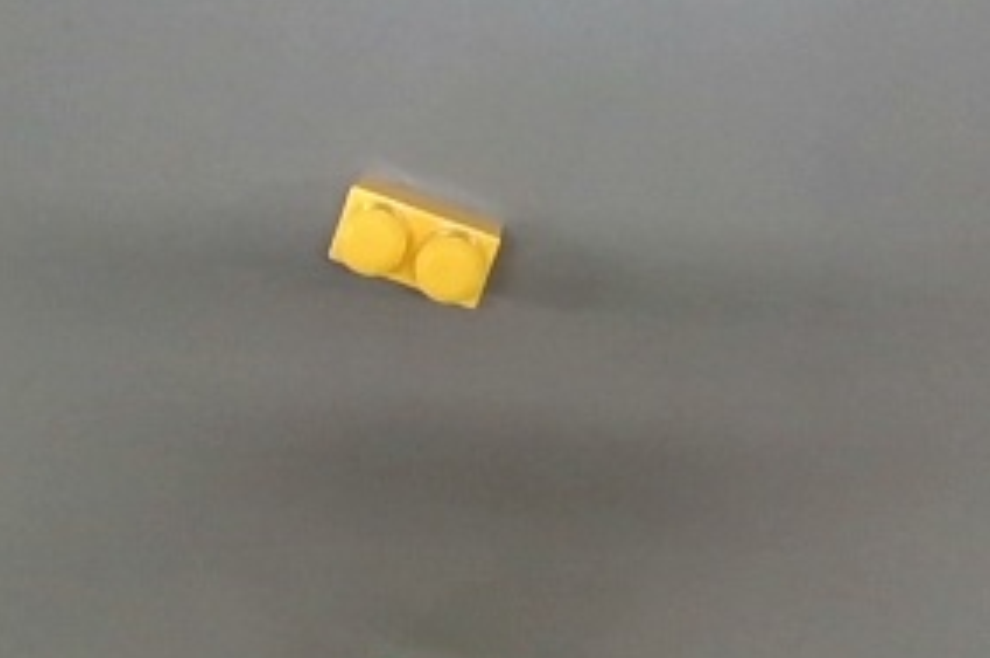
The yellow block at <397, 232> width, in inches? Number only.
1.3
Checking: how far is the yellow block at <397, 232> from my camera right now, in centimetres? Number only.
52.8
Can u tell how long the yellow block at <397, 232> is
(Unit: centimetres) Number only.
6.1
